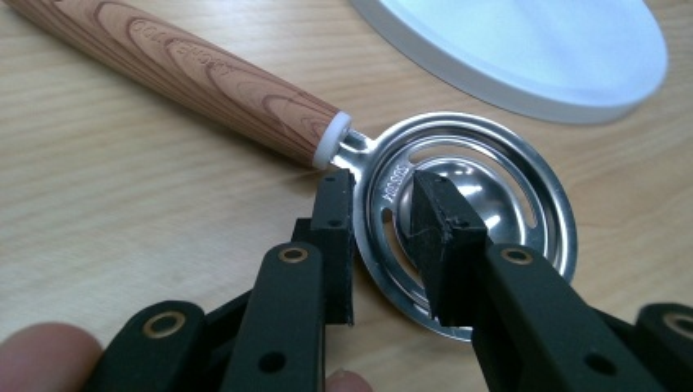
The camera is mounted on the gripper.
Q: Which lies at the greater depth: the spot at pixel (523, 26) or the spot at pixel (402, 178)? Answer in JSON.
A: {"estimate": "spot at pixel (523, 26)"}
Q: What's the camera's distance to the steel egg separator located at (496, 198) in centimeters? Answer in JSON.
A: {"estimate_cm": 12.0}
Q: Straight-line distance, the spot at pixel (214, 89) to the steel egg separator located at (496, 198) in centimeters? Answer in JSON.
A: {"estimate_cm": 9.7}
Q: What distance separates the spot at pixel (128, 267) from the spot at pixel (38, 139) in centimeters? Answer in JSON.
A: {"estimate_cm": 4.8}
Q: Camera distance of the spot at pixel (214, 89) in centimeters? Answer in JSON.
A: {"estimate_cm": 10.7}
